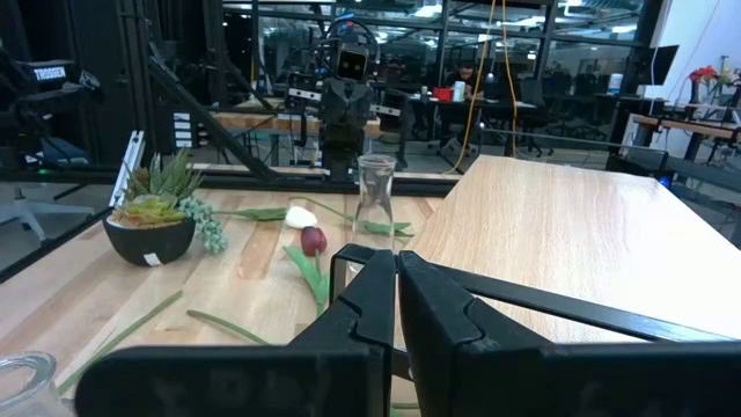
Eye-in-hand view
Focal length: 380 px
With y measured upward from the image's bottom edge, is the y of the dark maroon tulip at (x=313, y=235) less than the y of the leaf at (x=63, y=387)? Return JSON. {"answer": "no"}
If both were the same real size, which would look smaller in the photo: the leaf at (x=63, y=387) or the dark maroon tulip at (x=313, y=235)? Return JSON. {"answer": "the dark maroon tulip"}
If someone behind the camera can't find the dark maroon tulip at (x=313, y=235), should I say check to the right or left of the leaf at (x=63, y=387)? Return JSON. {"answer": "right"}
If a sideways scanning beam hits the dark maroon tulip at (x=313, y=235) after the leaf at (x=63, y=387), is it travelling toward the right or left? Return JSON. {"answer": "right"}
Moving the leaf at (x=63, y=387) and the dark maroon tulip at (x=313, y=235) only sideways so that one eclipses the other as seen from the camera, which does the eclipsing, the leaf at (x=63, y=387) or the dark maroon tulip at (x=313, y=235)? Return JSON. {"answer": "the leaf"}
